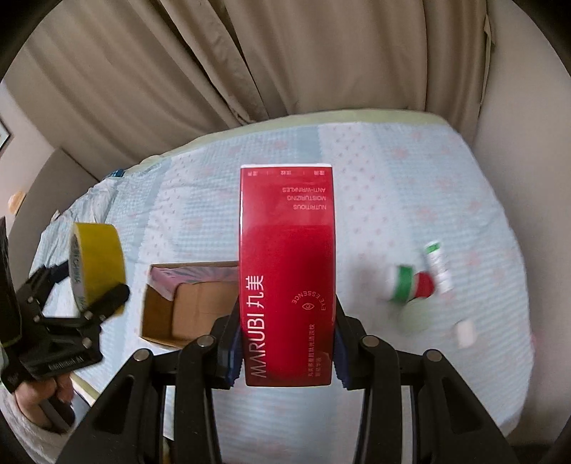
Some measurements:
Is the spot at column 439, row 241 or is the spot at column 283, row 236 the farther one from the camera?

spot at column 439, row 241

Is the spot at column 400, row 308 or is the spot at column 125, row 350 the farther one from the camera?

spot at column 125, row 350

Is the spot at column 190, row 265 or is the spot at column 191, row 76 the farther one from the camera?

spot at column 191, row 76

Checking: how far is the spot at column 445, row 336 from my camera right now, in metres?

0.310

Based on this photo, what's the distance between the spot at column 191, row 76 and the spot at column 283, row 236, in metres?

0.809

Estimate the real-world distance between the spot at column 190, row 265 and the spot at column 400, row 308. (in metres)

0.427

